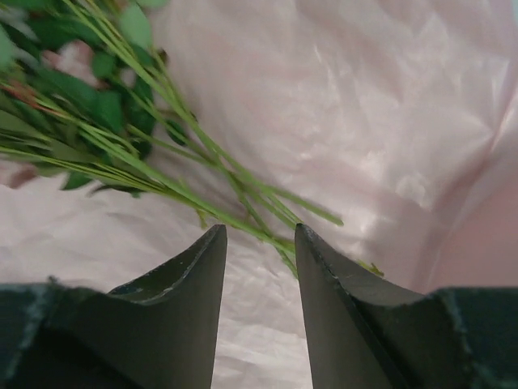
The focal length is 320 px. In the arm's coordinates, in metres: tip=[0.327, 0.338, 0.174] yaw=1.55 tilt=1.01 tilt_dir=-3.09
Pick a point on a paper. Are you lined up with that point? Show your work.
Paper: at (371, 107)
Where the gripper would land, going straight down: (281, 232)
Offset right in the image ≈ 0.082 m
Offset up in the image ≈ 0.110 m
Image right, in the arm's axes = (cos(yaw), sin(yaw)) = (cos(1.55), sin(1.55)) = (0.021, 1.000)
Image up, in the arm's axes = (-sin(yaw), cos(yaw)) = (-1.000, 0.021)
Move = offset right × image right + offset up × image up = 0.082 × (0.021, 1.000) + 0.110 × (-1.000, 0.021) = (-0.108, 0.084) m
New position = tip + move = (0.327, 0.338) + (-0.108, 0.084) = (0.219, 0.422) m
Distance to move = √((-0.108)² + 0.084²) = 0.137 m
Lined up (within 0.02 m)? 0.137 ≥ 0.02, so no
